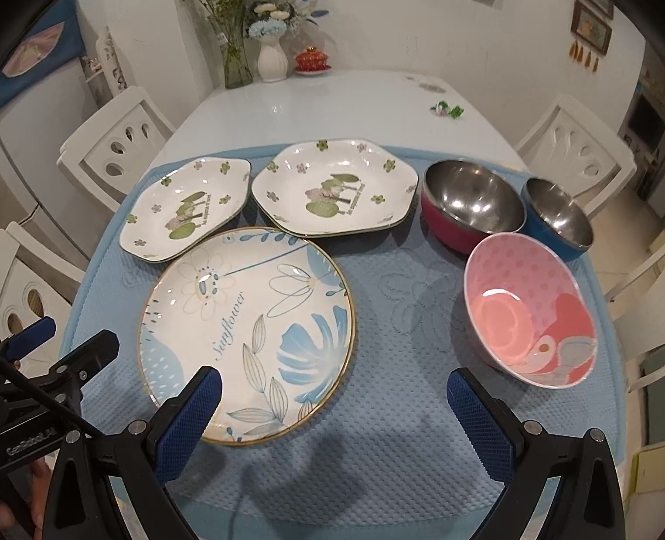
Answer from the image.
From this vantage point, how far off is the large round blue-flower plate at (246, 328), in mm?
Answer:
226
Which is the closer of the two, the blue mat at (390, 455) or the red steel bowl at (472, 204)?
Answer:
blue mat
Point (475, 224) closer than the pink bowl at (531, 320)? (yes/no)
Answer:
no
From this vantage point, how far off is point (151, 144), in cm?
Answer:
52.4
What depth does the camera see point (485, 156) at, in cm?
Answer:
40.7
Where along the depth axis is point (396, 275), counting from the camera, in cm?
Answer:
25.8
